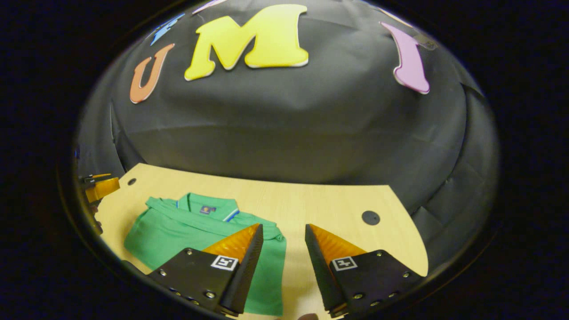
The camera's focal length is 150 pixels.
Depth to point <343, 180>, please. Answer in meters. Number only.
0.425
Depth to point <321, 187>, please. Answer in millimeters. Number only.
412
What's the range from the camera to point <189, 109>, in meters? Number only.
0.324
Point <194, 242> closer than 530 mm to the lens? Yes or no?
yes
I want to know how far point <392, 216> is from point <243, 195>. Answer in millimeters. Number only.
419
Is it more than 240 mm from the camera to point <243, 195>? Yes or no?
yes
